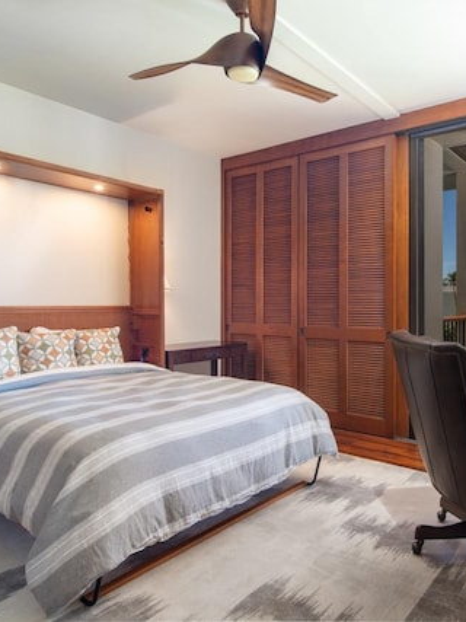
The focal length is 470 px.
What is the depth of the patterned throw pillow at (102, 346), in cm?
350.7
